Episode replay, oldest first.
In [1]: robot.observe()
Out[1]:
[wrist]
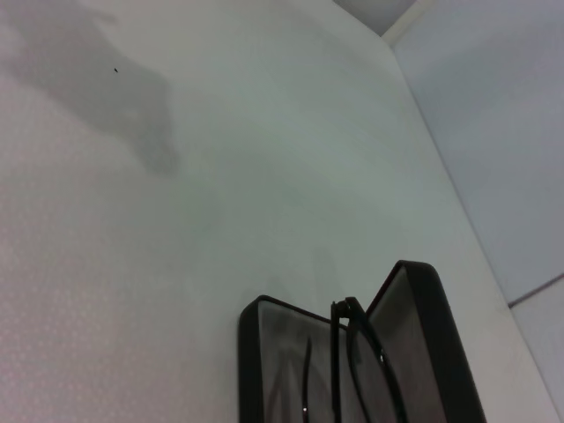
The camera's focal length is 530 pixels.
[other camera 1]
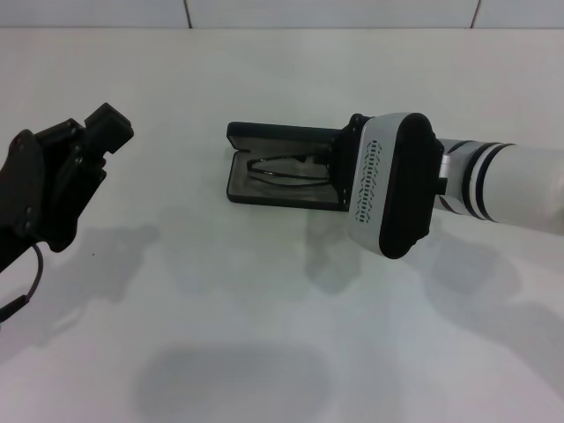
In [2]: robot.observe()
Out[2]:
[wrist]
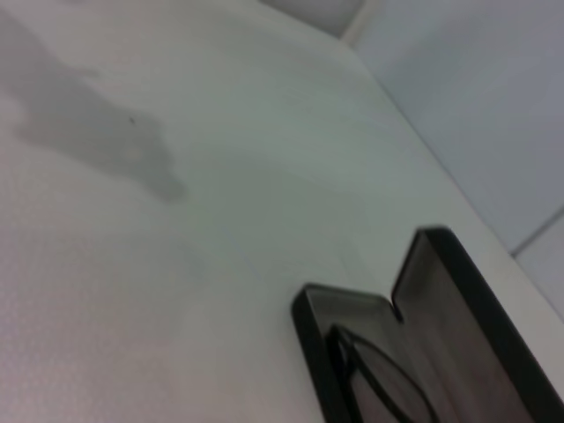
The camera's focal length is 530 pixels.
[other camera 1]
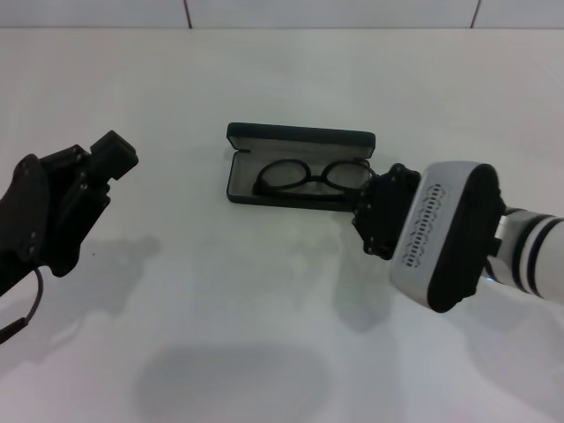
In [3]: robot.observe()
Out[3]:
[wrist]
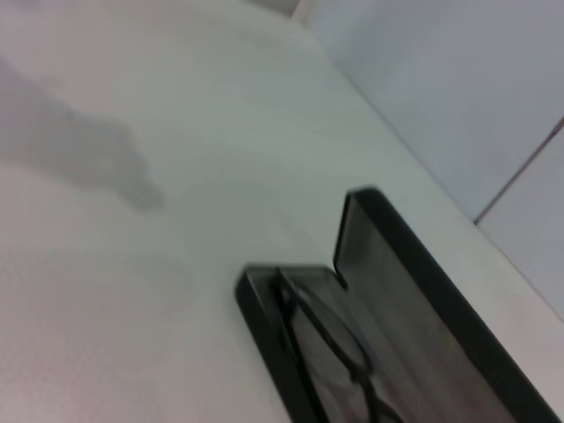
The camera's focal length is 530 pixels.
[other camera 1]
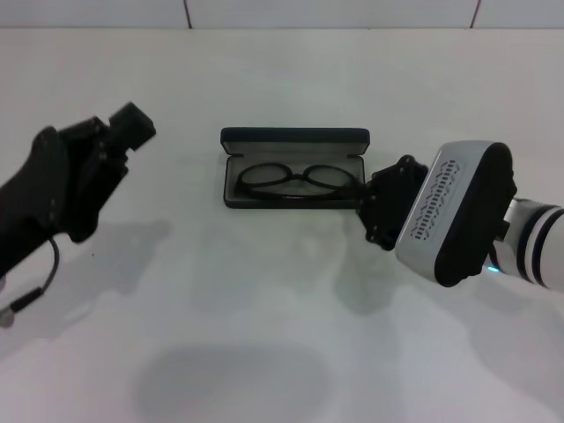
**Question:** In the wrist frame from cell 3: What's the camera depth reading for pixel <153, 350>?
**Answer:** It's about 24.4 centimetres away.

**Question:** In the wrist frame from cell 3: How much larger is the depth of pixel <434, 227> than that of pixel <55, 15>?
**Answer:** Looks like 6.4 centimetres.

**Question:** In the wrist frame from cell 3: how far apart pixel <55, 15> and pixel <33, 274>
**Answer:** 26.6 centimetres

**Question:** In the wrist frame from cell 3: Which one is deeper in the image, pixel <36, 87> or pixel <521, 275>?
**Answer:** It's pixel <521, 275>.

